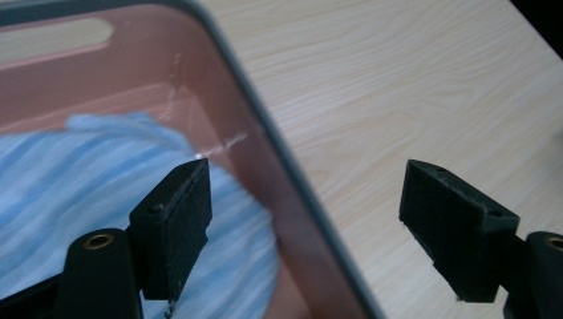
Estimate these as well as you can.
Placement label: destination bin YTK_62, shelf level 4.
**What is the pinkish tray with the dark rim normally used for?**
It is normally used for holding or carrying items.

**Quick one: depth of the cloth @ [80, 185]?**
The cloth @ [80, 185] is at a depth of 0.146 meters.

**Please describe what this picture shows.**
The picture shows a blue and white striped cloth inside a pinkish tray with a dark rim on a light wood-grain surface, with two black gripper fingers in the foreground.

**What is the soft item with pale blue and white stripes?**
A cloth

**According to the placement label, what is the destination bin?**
Bin YTK_62

